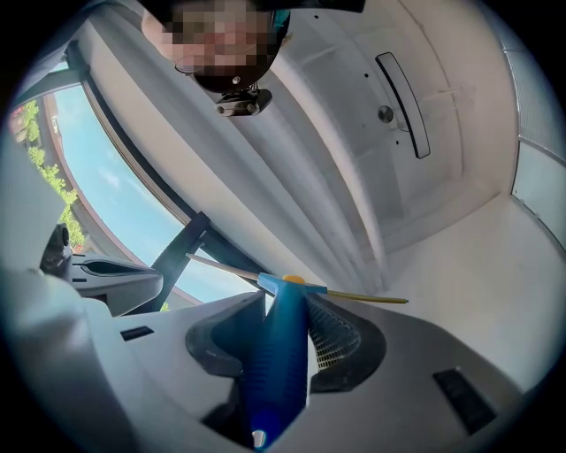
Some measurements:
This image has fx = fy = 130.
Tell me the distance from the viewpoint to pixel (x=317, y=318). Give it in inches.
3.5 in.
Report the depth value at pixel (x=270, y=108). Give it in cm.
45.9 cm.
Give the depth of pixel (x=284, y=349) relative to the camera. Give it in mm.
72 mm.
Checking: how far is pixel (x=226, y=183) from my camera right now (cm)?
50.4 cm.
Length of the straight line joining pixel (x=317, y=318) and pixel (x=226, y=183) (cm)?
55.0 cm.
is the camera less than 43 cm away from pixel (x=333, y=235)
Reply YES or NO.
NO.
